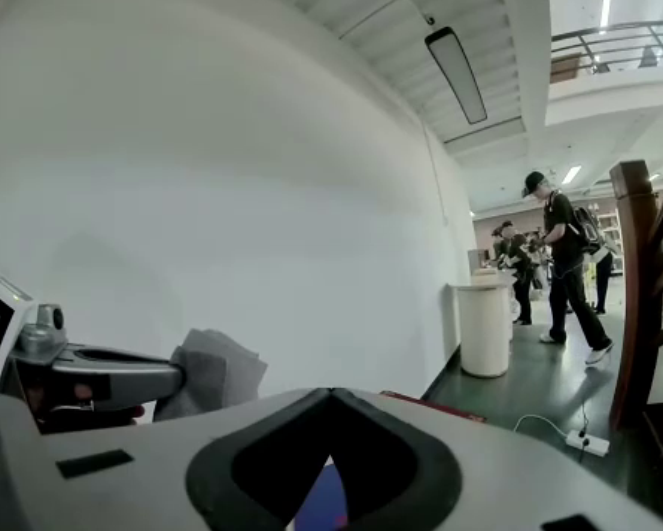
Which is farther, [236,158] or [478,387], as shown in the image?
[478,387]

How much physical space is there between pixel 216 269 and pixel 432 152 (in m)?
2.603

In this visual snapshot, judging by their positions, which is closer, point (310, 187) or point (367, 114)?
point (310, 187)

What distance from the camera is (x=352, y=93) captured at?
3.971ft

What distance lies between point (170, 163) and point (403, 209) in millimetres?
1278

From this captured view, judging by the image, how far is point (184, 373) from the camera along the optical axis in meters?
0.161

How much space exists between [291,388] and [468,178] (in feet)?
15.833

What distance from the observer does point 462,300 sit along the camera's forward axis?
1630 mm

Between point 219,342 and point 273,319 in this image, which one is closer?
point 219,342

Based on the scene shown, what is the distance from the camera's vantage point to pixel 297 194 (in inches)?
30.97

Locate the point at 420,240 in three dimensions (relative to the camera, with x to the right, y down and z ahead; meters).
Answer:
(0.641, -0.181, 1.558)

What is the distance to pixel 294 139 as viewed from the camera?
81.1cm

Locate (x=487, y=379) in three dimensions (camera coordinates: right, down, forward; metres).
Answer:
(1.212, 0.868, 1.412)

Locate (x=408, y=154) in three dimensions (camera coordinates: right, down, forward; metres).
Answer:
(0.628, -0.912, 1.703)

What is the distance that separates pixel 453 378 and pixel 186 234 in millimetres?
1957

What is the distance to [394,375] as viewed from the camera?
1.083 metres

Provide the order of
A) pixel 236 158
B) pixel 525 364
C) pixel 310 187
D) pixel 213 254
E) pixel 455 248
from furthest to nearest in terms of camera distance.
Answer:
pixel 455 248 → pixel 525 364 → pixel 310 187 → pixel 236 158 → pixel 213 254

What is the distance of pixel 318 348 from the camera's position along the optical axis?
75.4cm

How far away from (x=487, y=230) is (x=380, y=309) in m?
6.842

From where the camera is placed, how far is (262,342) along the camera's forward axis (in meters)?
0.612

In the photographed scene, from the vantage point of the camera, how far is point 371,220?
1117mm

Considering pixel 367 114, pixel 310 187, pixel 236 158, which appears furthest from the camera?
pixel 367 114

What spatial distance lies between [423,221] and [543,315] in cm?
325.1
